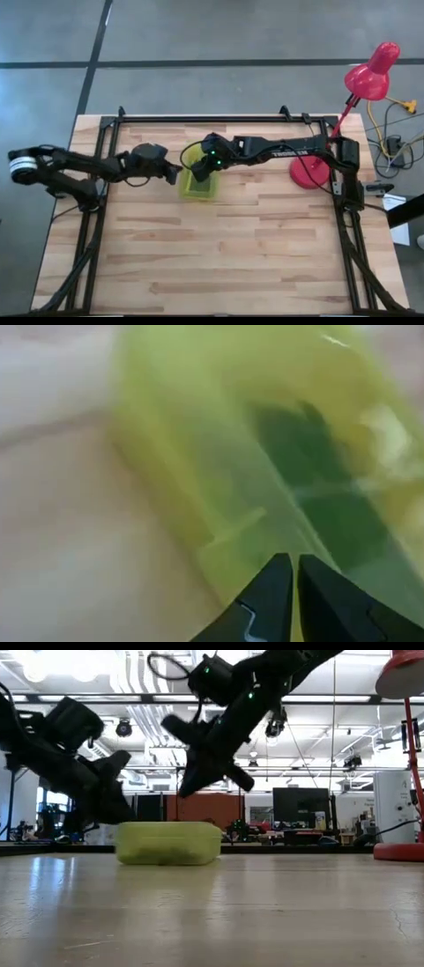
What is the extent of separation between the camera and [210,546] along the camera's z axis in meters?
0.142

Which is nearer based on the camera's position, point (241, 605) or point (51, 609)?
point (241, 605)

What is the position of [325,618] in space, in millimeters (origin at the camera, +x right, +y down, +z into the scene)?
(23, 27, 71)

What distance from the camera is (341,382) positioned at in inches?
8.95

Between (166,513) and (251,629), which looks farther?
(166,513)

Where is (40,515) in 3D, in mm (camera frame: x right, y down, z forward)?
(-56, 11, 129)

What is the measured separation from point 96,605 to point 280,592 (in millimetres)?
73

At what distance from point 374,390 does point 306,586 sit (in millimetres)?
189

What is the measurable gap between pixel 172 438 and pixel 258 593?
0.090m

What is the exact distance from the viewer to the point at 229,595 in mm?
140

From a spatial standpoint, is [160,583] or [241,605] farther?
[160,583]

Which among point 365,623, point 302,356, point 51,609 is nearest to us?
point 365,623

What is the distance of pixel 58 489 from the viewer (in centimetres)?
13.5

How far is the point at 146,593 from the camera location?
133mm

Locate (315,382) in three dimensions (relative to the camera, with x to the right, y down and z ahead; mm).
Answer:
(63, -61, 220)

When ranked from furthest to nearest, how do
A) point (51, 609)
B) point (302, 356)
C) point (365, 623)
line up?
point (302, 356), point (51, 609), point (365, 623)

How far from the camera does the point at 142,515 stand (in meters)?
0.144

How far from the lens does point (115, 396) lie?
16.3 cm

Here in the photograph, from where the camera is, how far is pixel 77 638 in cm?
11.9

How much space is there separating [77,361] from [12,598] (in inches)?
3.82

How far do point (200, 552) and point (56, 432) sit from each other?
0.226ft

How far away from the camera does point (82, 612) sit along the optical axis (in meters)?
0.122

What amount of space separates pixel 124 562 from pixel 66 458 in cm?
4.3
